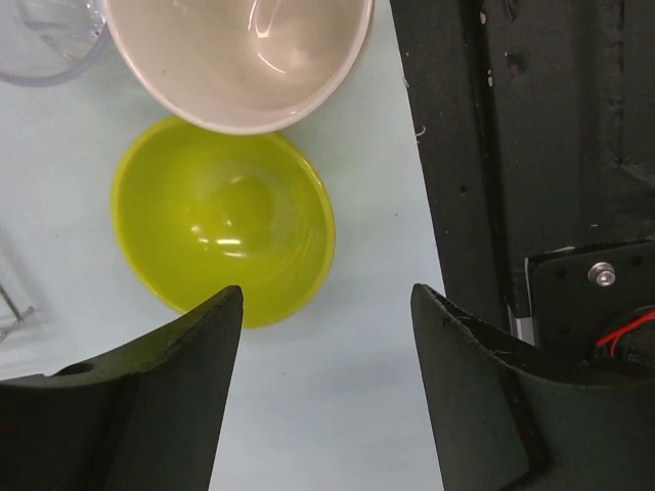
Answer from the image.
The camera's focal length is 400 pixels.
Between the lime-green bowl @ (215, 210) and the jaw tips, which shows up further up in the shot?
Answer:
the lime-green bowl @ (215, 210)
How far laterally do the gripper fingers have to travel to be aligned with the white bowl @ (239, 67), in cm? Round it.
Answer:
4 to the left
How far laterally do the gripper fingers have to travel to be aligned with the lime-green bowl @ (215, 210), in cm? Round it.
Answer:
7 to the left
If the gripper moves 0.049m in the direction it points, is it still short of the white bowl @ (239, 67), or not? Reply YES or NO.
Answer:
YES
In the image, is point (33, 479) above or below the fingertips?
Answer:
below
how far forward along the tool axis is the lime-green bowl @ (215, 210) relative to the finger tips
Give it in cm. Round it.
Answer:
9
